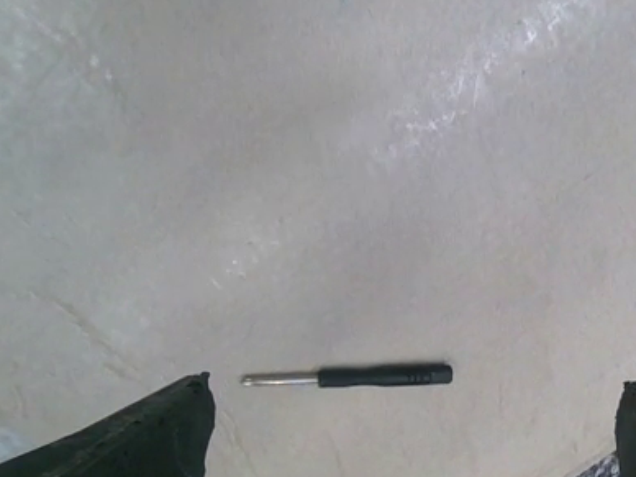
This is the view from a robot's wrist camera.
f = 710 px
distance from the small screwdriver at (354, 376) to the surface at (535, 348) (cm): 7.7
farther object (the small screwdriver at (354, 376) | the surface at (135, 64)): small screwdriver at (354, 376)
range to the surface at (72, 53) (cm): 21.4
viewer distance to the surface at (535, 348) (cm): 28.0
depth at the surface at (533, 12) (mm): 225
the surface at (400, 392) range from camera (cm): 27.9
